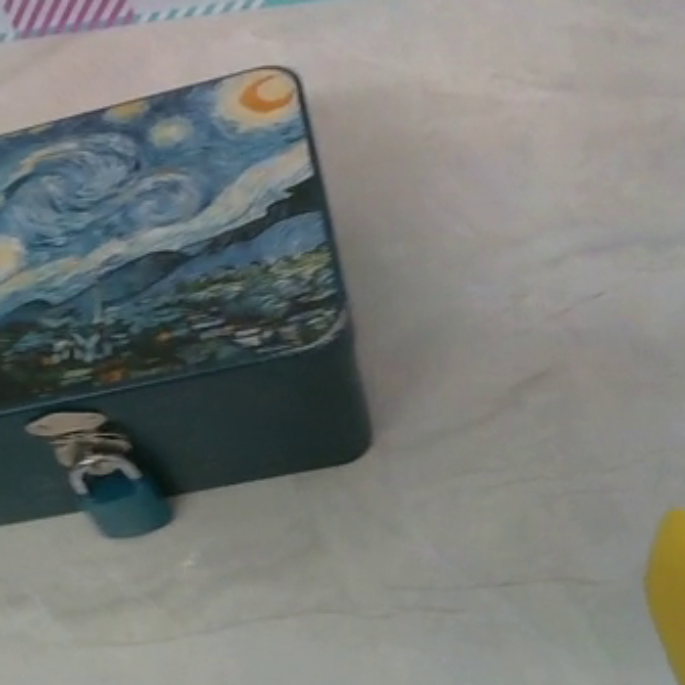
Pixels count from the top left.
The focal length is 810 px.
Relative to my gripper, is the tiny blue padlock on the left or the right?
left
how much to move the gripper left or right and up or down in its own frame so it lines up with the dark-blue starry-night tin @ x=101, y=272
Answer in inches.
left 1.7, down 1.8
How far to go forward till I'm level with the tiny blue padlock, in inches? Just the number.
5.1
